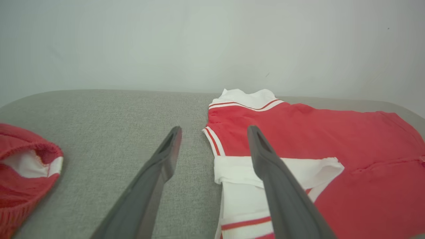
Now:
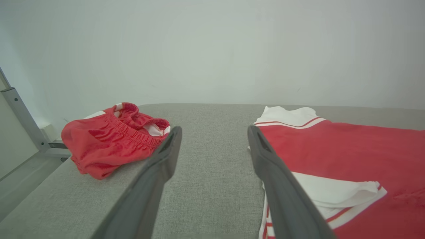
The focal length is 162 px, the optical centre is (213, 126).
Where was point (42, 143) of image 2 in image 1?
out of view
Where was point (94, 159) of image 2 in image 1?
out of view
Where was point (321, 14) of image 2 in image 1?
out of view
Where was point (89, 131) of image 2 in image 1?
out of view
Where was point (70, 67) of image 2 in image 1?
out of view
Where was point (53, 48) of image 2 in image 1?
out of view
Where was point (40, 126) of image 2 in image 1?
out of view
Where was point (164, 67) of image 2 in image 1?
[80, 29]
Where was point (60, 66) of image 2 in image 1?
out of view
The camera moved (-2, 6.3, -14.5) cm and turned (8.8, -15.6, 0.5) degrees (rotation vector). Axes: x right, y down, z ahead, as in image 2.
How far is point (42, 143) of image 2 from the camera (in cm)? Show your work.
In image 1: out of view, so can't triangulate
Estimated depth ≈ 74.8 cm
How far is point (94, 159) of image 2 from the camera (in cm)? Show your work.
In image 1: out of view, so can't triangulate
Estimated depth ≈ 22.9 cm
